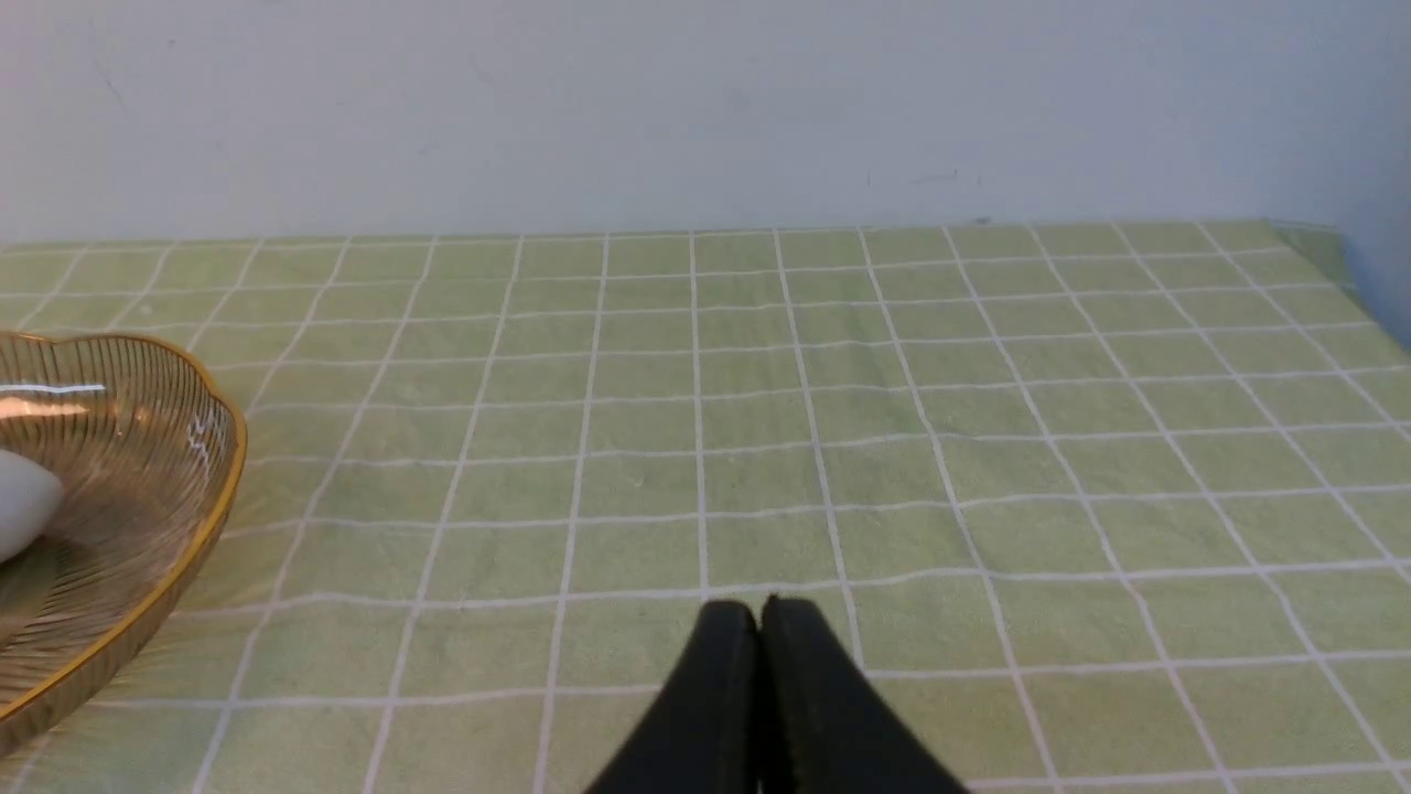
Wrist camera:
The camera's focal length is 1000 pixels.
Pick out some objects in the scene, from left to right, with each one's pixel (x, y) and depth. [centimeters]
1. white round object: [30, 494]; 34.7 cm
2. brown wicker basket: [144, 448]; 40.0 cm

